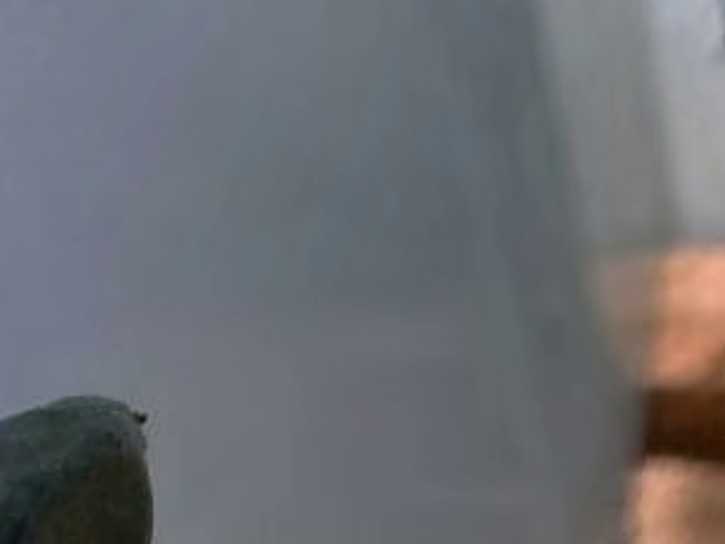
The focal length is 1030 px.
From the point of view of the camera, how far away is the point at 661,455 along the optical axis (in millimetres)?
847

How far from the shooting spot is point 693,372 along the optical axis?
0.838m

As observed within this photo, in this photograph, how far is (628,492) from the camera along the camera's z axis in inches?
32.06

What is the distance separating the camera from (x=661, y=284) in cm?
89.6

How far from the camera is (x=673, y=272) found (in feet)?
2.976

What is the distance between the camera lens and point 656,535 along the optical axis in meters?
0.794

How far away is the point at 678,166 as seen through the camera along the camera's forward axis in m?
0.937

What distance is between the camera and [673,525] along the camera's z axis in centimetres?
80.3

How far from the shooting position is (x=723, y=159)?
3.053 ft
